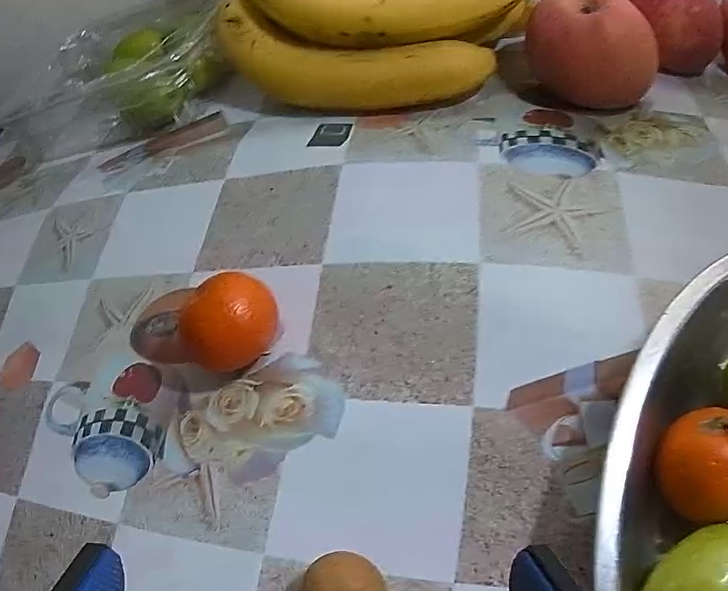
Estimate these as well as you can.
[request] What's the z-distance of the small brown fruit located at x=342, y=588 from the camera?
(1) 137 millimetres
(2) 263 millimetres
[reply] 1
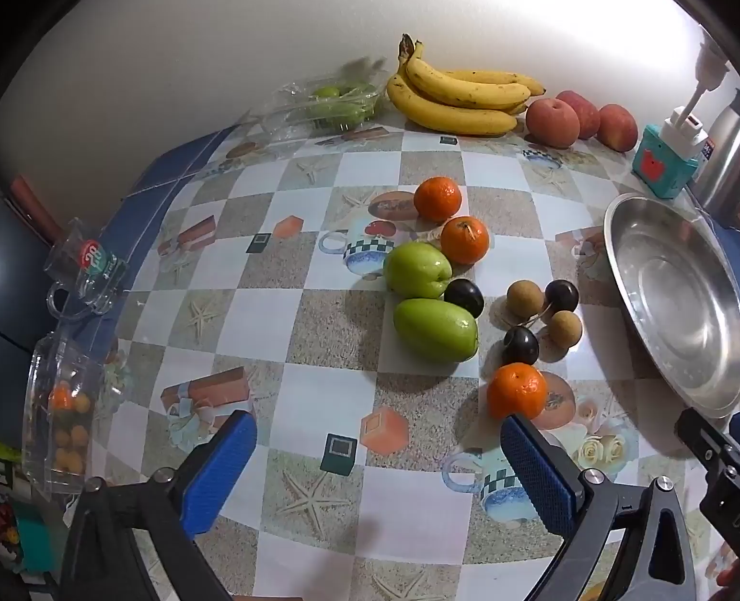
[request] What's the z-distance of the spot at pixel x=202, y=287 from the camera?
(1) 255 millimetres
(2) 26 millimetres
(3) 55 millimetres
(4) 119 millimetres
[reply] 1
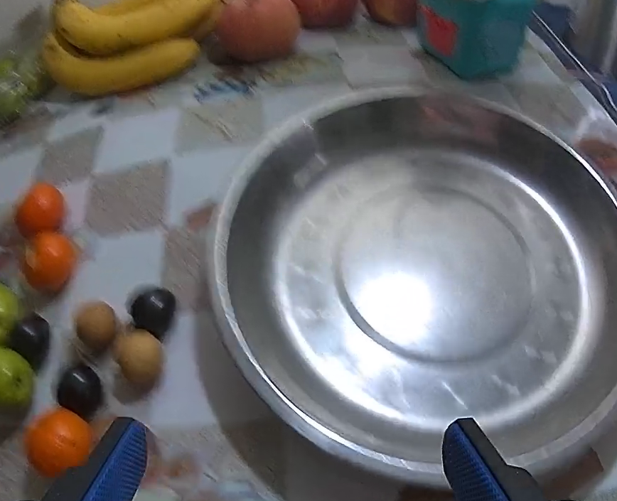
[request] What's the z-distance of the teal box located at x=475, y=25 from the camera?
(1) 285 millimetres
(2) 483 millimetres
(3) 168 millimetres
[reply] 1
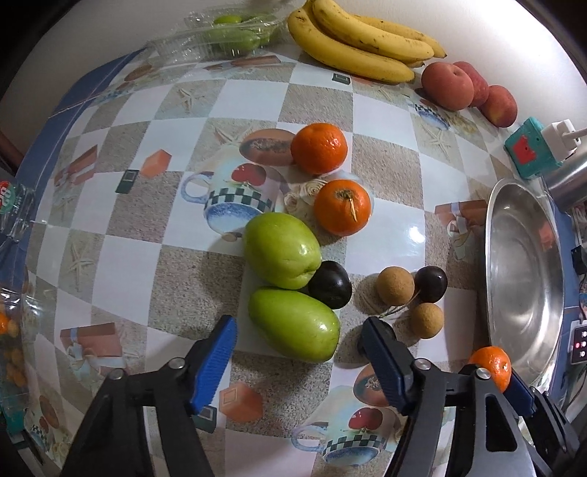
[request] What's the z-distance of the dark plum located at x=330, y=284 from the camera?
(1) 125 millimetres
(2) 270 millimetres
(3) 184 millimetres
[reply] 1
